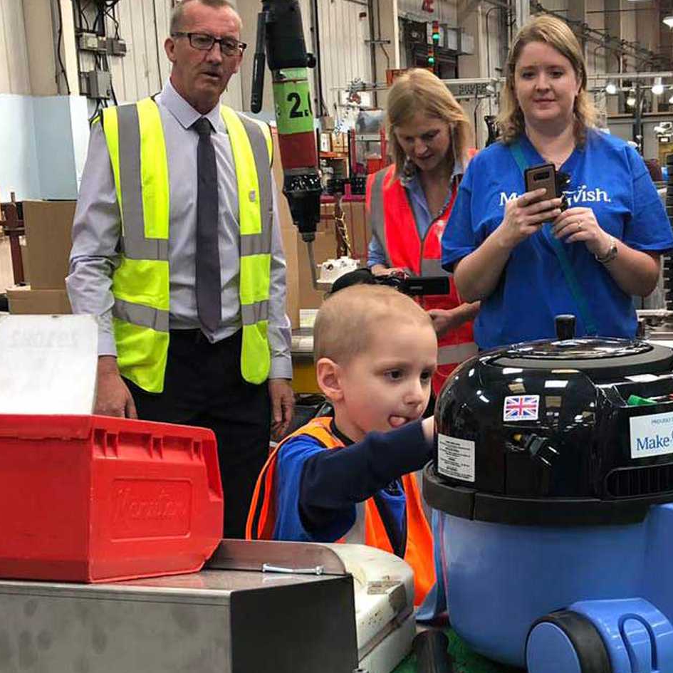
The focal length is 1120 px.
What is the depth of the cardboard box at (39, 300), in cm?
367.2
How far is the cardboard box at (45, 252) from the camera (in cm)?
375.4
